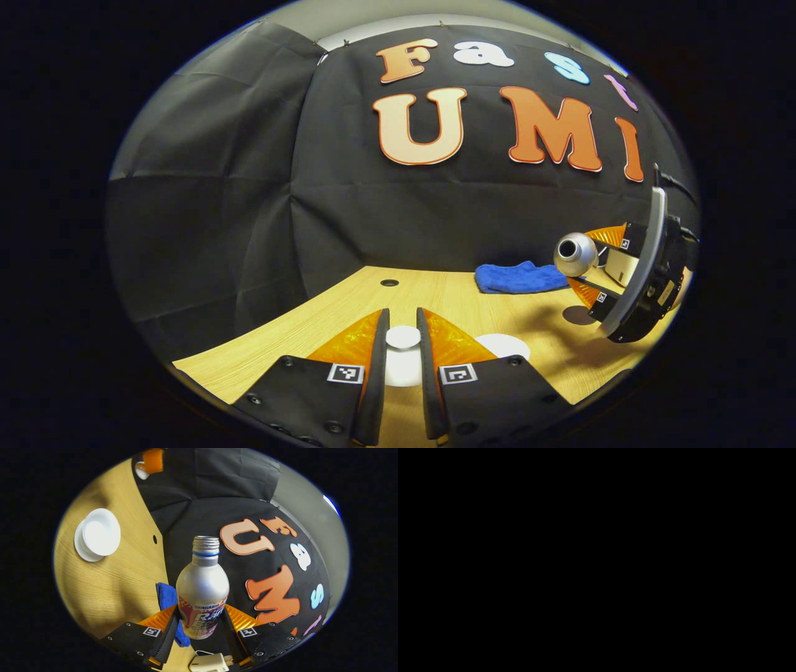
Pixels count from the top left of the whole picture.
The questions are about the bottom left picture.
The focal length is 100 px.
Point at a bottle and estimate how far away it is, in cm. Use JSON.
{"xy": [202, 588], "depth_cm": 8.6}
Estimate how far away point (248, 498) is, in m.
0.719
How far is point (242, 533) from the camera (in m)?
0.519
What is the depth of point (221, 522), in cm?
58.0
